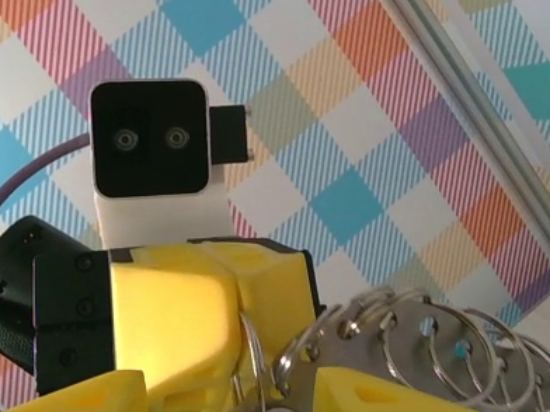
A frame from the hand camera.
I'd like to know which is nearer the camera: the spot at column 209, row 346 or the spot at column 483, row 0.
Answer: The spot at column 209, row 346.
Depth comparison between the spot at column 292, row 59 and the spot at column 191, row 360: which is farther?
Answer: The spot at column 292, row 59.
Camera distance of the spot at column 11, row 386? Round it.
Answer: 71 centimetres.
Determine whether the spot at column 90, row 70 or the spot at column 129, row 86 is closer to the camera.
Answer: The spot at column 129, row 86.
